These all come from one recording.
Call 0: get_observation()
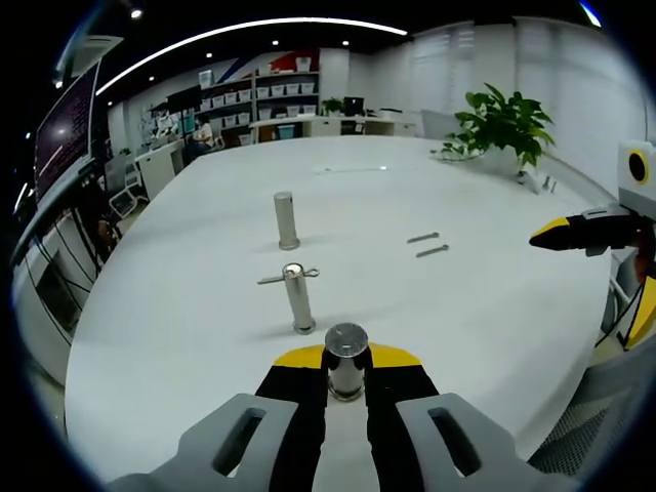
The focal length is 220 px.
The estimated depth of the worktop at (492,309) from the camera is 178 mm.
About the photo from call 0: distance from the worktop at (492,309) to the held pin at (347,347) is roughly 173 mm
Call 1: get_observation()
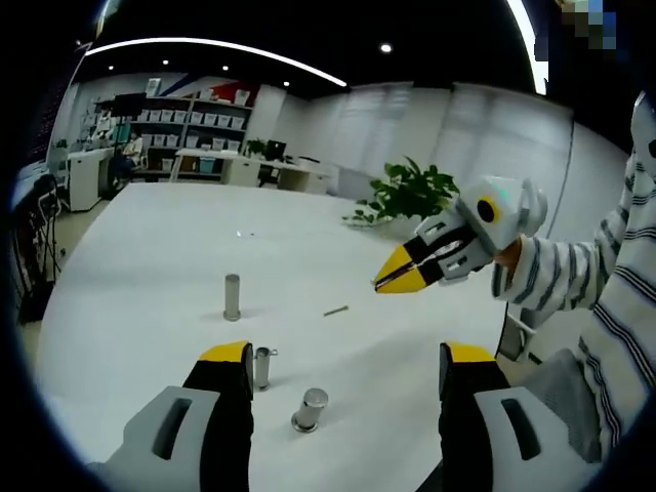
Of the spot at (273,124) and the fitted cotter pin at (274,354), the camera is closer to the fitted cotter pin at (274,354).
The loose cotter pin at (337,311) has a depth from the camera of 360 mm.
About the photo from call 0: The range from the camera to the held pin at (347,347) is 95 mm.
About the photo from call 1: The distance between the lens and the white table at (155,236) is 354 mm.
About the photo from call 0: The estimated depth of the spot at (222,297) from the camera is 188 mm.
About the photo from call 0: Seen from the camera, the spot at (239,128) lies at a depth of 3995 mm.
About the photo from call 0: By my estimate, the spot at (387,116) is 3174 mm from the camera.
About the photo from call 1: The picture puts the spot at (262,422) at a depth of 152 mm.
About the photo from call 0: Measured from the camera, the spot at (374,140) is 894 mm away.
